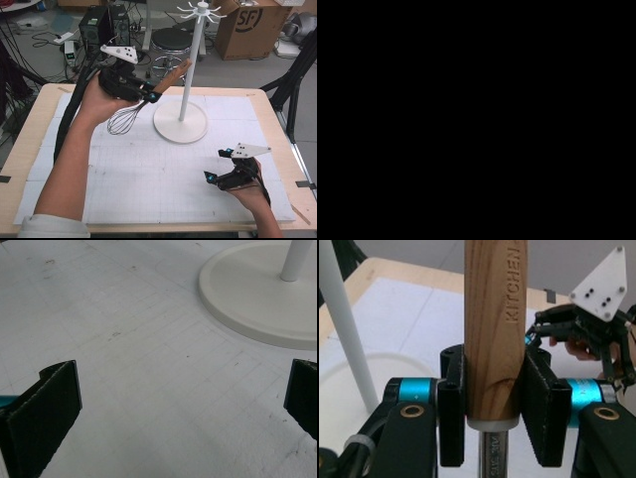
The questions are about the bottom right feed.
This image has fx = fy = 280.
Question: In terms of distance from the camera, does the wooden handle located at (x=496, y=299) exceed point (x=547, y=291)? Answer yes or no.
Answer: No.

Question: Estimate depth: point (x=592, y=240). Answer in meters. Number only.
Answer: 2.157

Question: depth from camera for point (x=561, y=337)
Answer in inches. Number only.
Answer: 14.7

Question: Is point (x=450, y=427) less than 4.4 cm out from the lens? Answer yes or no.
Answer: No.

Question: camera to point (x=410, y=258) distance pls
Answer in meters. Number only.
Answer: 1.728

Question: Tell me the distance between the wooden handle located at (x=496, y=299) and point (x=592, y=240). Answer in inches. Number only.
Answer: 95.3

